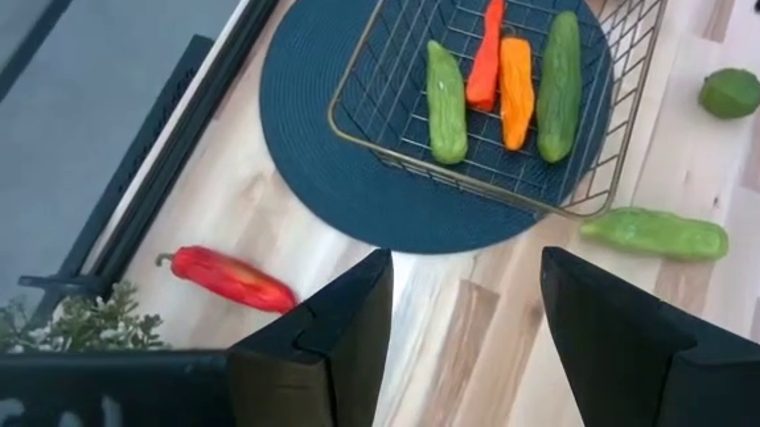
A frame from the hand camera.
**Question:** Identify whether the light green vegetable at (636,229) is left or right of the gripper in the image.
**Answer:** Right

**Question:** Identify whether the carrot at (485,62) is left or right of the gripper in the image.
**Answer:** Right

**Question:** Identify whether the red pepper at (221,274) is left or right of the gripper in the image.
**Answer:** Left

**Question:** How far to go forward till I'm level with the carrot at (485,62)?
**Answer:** 36.2 cm

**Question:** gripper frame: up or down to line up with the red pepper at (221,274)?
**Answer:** Down

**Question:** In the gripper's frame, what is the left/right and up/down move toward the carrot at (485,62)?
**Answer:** Right 4.9 cm; up 3.2 cm

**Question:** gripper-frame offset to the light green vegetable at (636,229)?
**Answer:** Right 17.6 cm; down 10.5 cm; forward 25.2 cm

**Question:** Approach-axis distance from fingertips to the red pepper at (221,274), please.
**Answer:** 24.9 cm

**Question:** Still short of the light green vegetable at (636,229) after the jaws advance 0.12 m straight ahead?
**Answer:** Yes

